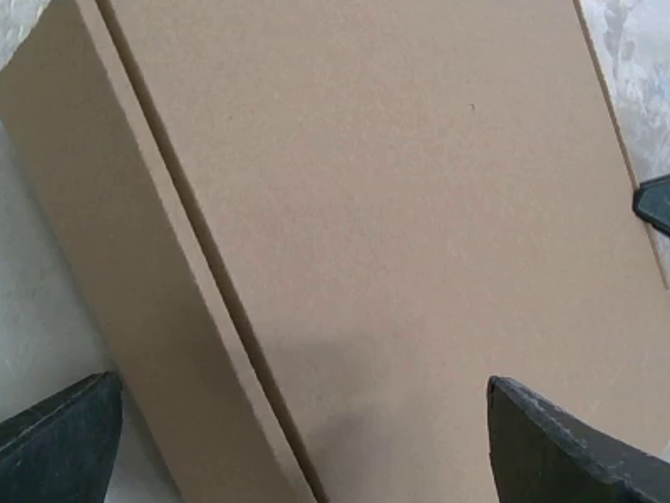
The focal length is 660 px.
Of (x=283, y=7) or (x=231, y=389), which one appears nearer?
(x=231, y=389)

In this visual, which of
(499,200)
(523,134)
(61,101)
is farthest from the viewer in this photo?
(523,134)

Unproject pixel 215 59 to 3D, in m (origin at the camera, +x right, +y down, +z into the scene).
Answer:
(-0.028, -0.045, 0.156)

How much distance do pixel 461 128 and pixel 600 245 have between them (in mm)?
104

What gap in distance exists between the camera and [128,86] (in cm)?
14.1

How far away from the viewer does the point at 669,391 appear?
1.033 ft

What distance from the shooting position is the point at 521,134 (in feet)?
0.835

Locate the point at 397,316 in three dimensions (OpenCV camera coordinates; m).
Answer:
(0.018, 0.018, 0.184)

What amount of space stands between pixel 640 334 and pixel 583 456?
23.3cm

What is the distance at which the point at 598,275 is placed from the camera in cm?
28.0

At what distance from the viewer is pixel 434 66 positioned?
0.725 feet

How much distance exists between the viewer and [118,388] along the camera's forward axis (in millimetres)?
148

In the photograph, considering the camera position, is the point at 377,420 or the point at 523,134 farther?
the point at 523,134

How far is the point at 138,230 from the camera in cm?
15.2

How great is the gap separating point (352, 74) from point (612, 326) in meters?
0.169

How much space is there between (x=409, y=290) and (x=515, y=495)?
0.077m

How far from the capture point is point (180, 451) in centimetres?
18.1

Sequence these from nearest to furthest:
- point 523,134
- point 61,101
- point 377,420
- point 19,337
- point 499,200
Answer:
1. point 61,101
2. point 377,420
3. point 19,337
4. point 499,200
5. point 523,134

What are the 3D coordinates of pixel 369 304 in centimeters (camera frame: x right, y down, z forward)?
(0.9, 1.4, 17.8)

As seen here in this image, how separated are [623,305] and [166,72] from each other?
0.232 m

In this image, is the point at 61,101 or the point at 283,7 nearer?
the point at 61,101

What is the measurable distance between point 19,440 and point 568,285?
214mm

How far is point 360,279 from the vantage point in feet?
0.580
